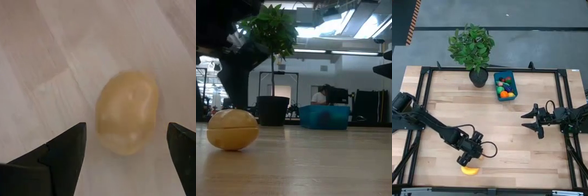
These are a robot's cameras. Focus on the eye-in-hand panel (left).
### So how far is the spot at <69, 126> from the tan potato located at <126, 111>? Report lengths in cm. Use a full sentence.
The real-world distance between the spot at <69, 126> and the tan potato located at <126, 111> is approximately 6.3 cm.

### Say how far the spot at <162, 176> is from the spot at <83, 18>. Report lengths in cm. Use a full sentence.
In the real scene, the spot at <162, 176> and the spot at <83, 18> are separated by 14.8 cm, point to point.

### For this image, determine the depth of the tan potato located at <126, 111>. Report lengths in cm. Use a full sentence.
From where the picture was taken, the tan potato located at <126, 111> is about 10.6 cm away.

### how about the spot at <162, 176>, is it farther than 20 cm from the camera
no

